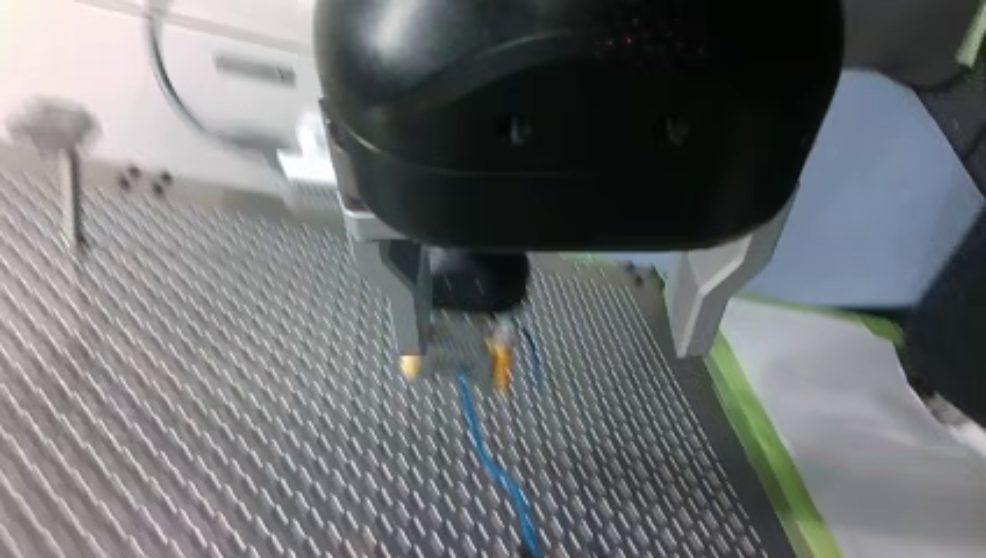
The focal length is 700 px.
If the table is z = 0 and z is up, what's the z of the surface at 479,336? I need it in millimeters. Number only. 119
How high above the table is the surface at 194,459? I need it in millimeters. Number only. 0
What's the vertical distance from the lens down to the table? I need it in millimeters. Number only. 340
